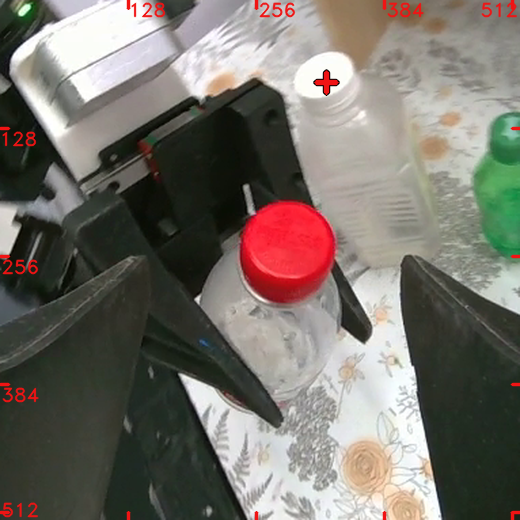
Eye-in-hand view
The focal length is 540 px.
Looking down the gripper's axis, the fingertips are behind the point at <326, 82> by 19.5cm.
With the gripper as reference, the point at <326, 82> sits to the right.
